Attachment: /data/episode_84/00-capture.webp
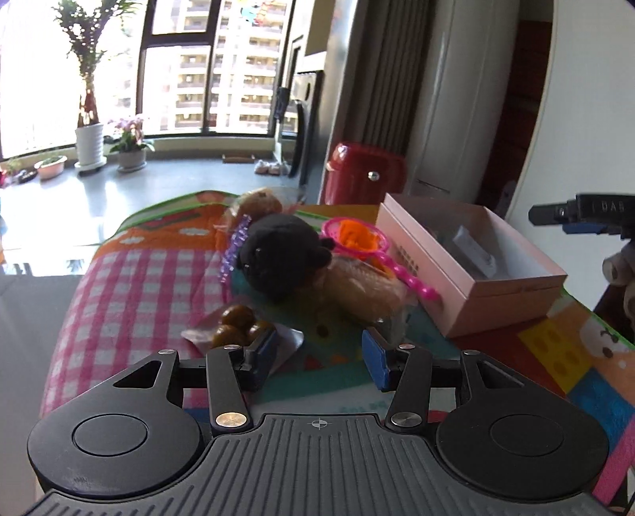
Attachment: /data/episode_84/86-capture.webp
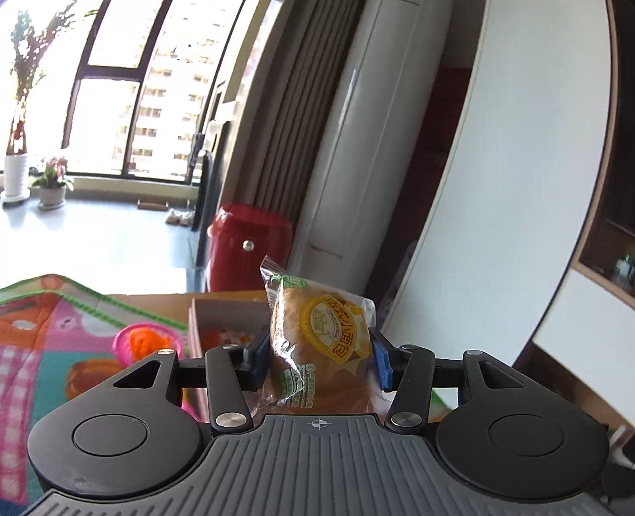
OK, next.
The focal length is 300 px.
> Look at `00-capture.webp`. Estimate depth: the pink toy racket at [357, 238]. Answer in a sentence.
The estimated depth of the pink toy racket at [357, 238] from the camera is 352 mm.
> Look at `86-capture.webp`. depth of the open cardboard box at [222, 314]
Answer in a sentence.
The estimated depth of the open cardboard box at [222, 314] from the camera is 343 mm.
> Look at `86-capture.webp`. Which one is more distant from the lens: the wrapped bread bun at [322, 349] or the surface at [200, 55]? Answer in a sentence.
From the camera's viewpoint, the farther of the wrapped bread bun at [322, 349] and the surface at [200, 55] is the surface at [200, 55].
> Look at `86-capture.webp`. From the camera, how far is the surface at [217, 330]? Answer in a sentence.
The surface at [217, 330] lies at roughly 340 mm from the camera.
